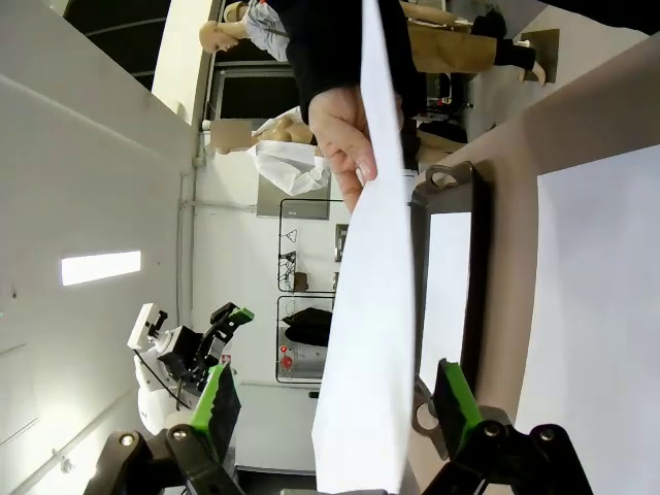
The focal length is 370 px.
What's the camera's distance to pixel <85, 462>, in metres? About 1.957 metres from the camera.
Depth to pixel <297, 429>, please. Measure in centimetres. Its depth is about 455.8 centimetres.
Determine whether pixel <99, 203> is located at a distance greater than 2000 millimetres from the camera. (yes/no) yes
